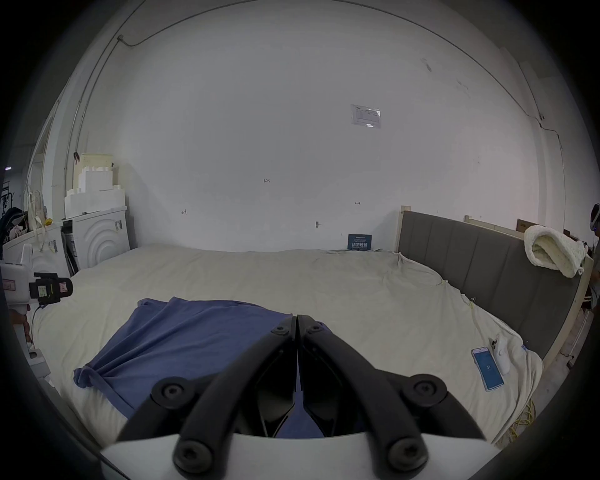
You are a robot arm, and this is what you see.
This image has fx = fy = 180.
How do the spot at 225,286 and the spot at 303,248 compare, which is closer to the camera? spot at 225,286
camera to the spot at 438,335 distance pls
(Unit: mm) Number only. 364
Would you say the spot at 437,278 or the spot at 224,195 is farther from the camera? spot at 224,195
The spot at 200,138 — depth in mm? Number only. 1014
